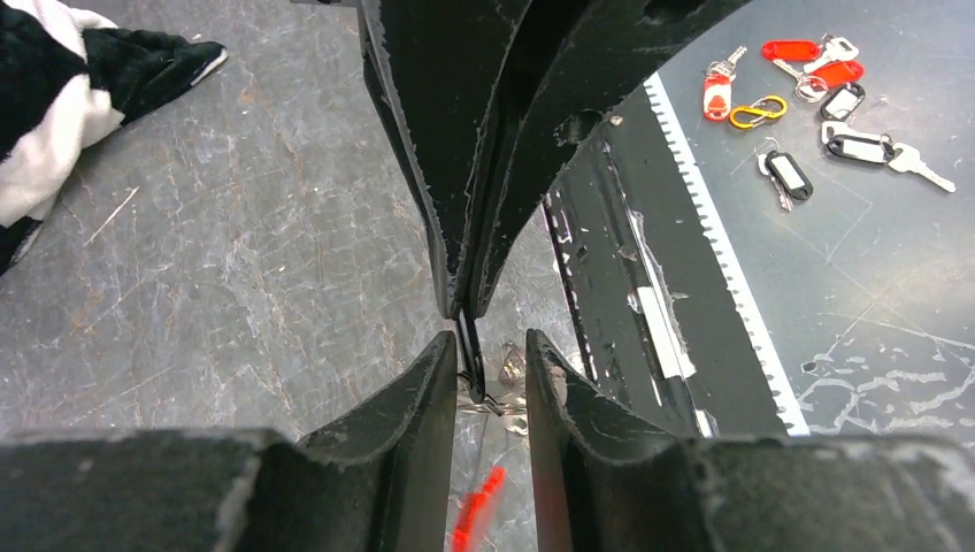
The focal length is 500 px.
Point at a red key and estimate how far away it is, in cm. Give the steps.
Position in the image: (793, 51)
Edges: (761, 50), (820, 50)
Size in pixels = 820 - 761 = 59 px
Real size: about 5.0 cm
Distance from the camera = focal length * real size / size in pixels = 500 * 5.0 / 59 = 42.4 cm
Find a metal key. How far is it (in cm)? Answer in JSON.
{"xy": [905, 163], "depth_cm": 38.9}
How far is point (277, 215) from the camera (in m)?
0.437
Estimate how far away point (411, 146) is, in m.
0.092
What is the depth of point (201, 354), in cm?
39.0
